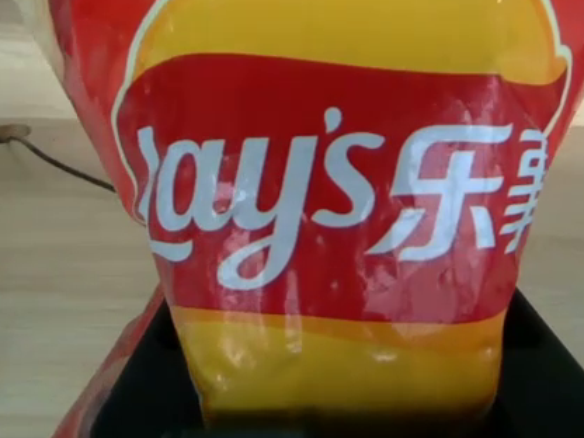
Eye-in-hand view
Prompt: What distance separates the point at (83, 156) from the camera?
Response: ~415 millimeters

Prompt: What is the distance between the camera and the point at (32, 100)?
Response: ~475 millimeters

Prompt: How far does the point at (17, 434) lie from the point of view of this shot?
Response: ~210 millimeters

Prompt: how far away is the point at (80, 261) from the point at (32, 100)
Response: ~260 millimeters

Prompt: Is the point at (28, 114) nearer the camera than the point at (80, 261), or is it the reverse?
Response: the point at (80, 261)

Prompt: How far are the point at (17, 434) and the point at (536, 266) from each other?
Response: ~322 millimeters

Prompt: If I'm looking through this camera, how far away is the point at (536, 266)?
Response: ~314 millimeters

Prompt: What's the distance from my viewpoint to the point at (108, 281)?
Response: ~289 millimeters

